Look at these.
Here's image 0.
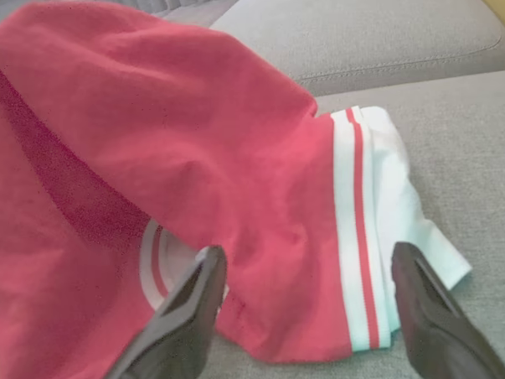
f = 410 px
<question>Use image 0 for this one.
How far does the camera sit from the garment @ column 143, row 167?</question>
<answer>About 6.8 inches</answer>
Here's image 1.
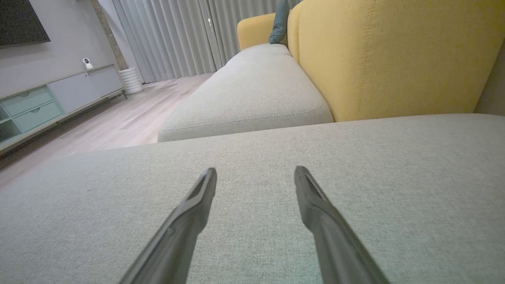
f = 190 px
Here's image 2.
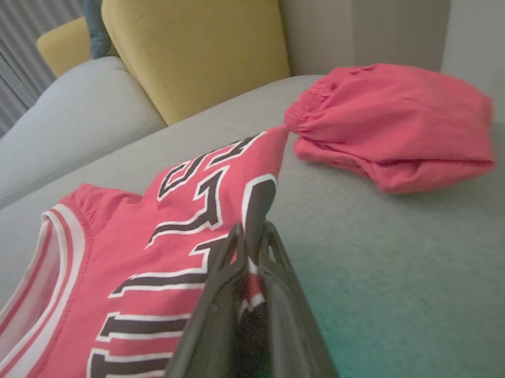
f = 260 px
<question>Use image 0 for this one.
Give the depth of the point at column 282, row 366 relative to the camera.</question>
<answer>About 6.0 inches</answer>
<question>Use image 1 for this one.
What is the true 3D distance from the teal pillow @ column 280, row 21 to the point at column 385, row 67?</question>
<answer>About 79.7 inches</answer>
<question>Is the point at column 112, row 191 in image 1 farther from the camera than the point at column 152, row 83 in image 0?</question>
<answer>Yes</answer>
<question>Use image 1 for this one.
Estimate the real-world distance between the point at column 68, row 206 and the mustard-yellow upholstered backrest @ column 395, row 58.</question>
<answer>About 25.0 inches</answer>
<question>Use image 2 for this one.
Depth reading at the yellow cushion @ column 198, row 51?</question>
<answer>About 20.3 inches</answer>
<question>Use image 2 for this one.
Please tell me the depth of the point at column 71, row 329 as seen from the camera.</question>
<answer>About 4.9 inches</answer>
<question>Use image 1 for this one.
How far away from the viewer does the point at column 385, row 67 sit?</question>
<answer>About 15.8 inches</answer>
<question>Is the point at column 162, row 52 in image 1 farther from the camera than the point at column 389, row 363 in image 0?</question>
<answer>Yes</answer>
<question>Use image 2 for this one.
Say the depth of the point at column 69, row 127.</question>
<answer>About 26.7 inches</answer>
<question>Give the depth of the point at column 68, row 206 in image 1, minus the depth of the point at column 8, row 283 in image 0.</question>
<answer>4.7 inches</answer>
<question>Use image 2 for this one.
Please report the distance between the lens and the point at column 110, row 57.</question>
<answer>About 79.0 inches</answer>
